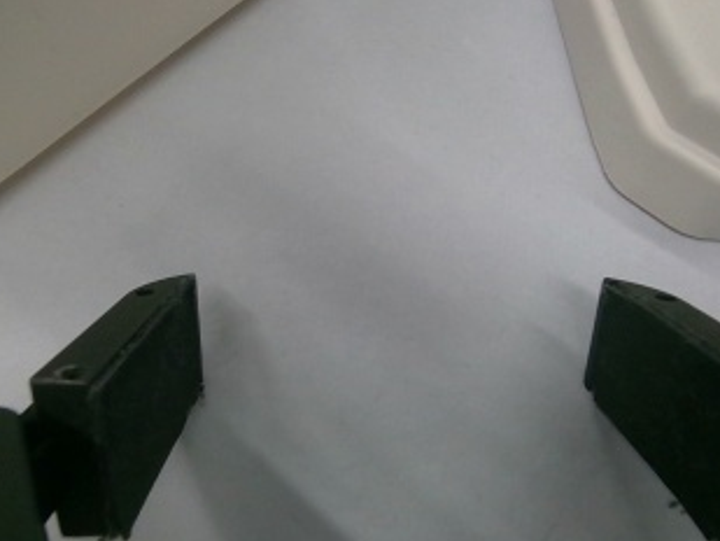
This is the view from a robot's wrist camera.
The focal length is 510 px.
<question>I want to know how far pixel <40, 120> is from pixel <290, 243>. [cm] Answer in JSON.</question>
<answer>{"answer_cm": 7}</answer>
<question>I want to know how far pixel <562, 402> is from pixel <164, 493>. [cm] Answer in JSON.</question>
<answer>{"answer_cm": 8}</answer>
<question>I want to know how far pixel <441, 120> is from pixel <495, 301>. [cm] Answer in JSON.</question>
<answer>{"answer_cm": 6}</answer>
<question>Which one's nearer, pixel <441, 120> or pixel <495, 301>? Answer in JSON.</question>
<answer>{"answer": "pixel <495, 301>"}</answer>
